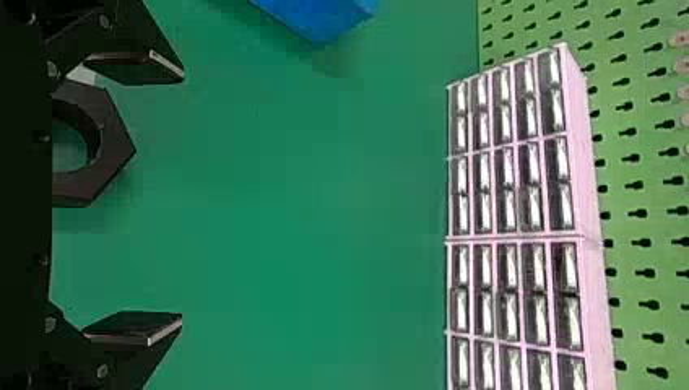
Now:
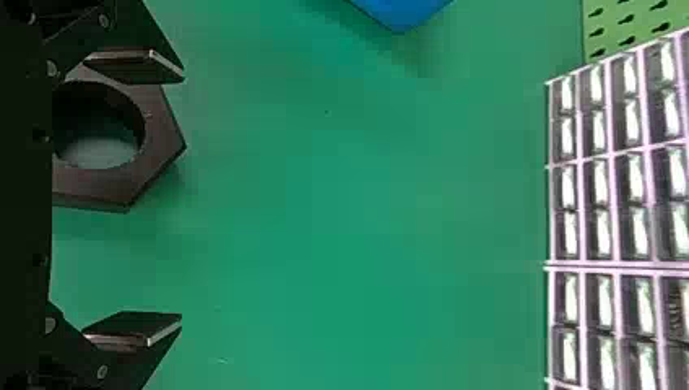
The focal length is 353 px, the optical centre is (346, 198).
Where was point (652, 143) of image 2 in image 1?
[519, 140]
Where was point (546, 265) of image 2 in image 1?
[446, 240]
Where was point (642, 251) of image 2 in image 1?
[511, 224]
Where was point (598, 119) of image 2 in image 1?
[483, 119]
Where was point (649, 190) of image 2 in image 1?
[516, 177]
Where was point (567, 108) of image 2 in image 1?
[462, 109]
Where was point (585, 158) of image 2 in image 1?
[474, 151]
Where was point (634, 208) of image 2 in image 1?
[506, 192]
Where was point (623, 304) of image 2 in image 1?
[497, 266]
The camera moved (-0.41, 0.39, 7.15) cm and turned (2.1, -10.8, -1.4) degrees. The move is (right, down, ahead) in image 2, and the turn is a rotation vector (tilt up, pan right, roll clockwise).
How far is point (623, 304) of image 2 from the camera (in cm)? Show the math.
In image 1: (497, 266)
Lens distortion: small
With the camera's turn undone = (497, 266) rotated by (-2.1, 10.8, 1.4) degrees = (583, 293)
Parallax in x = 583 - 623 = -40 px
Pixels from centre = 583 - 346 = 237 px
Depth = (focal length * move right - pixels from centre * move ahead) / parallax = (353 * (-0.41) - 237 * 7.15) / (-40) = (-144.73 - 1694.55) / (-40) = -1839.28 / (-40) = 46.0 cm
